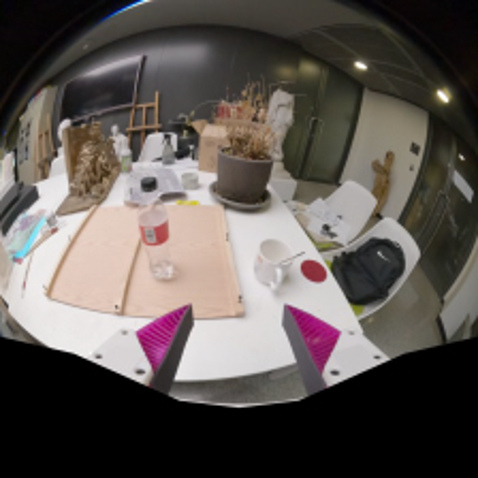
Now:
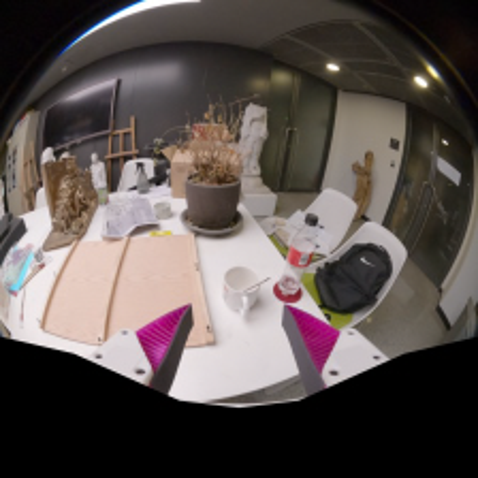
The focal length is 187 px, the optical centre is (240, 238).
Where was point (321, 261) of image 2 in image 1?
[338, 250]
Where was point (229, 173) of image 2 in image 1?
[262, 150]
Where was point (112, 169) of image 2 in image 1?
[132, 141]
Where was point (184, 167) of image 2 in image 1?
[214, 141]
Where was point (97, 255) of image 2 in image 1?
[118, 219]
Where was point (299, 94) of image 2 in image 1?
[326, 87]
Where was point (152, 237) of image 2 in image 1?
[179, 206]
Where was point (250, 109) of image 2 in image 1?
[278, 95]
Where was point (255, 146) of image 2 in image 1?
[279, 131]
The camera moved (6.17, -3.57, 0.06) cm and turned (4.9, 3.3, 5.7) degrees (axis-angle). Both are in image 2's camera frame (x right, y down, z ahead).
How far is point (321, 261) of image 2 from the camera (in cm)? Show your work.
Match in image 1: (338, 250)
Lens distortion: too large to triangulate
Depth by eye ≈ 108.5 cm
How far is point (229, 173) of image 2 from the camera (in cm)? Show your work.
Match in image 1: (262, 150)
Lens distortion: too large to triangulate
Depth by eye ≈ 69.1 cm
